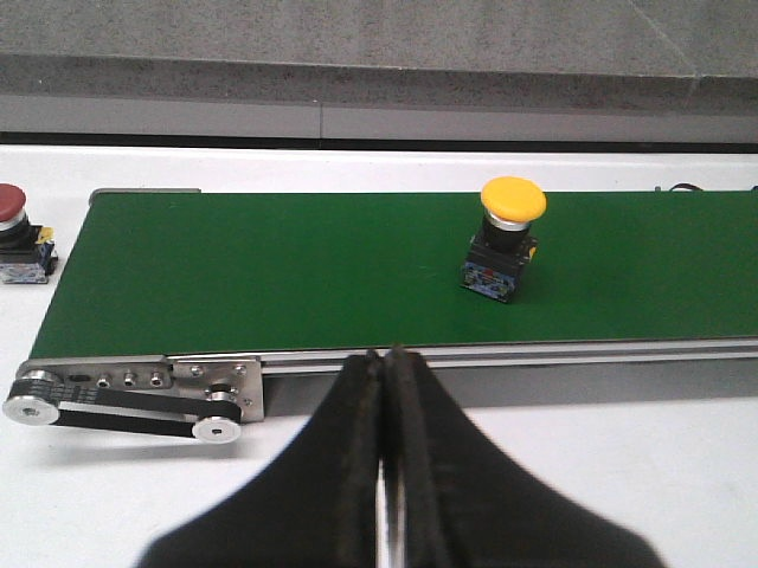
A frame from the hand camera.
What gripper opening do I need for the yellow button at [514, 200]? Round it. Say it as you would aloud.
four centimetres

Which has the larger depth value, the yellow button at [514, 200] or the red-capped push button at [12, 195]?
the red-capped push button

